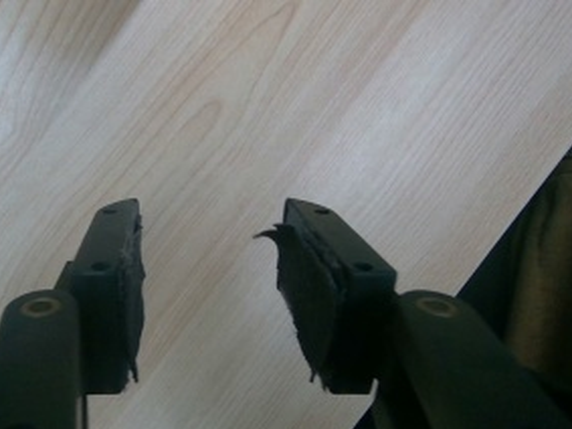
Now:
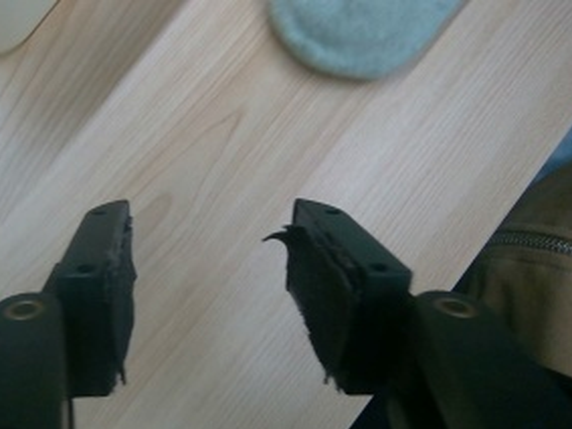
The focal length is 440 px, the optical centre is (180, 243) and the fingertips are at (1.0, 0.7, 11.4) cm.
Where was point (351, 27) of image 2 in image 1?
out of view
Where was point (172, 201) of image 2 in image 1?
[223, 105]
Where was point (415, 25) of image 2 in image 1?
out of view
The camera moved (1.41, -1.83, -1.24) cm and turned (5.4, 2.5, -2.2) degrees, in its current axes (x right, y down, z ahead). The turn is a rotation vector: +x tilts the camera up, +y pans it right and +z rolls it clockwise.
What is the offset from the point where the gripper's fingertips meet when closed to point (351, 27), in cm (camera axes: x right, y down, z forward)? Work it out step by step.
Same point in image 1: out of view, so can't triangulate
Depth by eye ≈ 18.5 cm
Right of the camera ≈ 7.3 cm
Down from the camera ≈ -9.2 cm
Offset = (right, down, depth) − fingertips = (7.3, -9.2, 18.5) − (1.0, 0.7, 11.4) = (6.3, -9.9, 7.1) cm
Between the fingers? no
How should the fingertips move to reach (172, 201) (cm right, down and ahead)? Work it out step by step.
Same point in image 1: (223, 105)
Lens distortion: small
Without the rotation = (223, 105) rotated by (-5.4, -2.5, 2.2) degrees = (207, 151)
Parallax in y = 151 − 201 = -50 px
Pixels from centre = 151 − 243 = -92 px
Depth = (focal length × move down − pixels from centre × move ahead) ÷ parallax = (440 × (-1.83) − (-92) × (-1.24)) ÷ (-50) = (-805.2 − 114.08) ÷ (-50) = -919.28 ÷ (-50) = 18.4 cm
Right of the camera = (x − centre x) × depth ÷ focal length = (172 − 180) × 18.4 ÷ 440 = -0.3 cm
Down from the camera = (y − centre y) × depth ÷ focal length = (201 − 243) × 18.4 ÷ 440 = -1.8 cm
Offset = (right, down, depth) − fingertips = (-0.3, -1.8, 18.4) − (1.0, 0.7, 11.4) = (-1.3, -2.5, 7.0) cm
Between the fingers? no
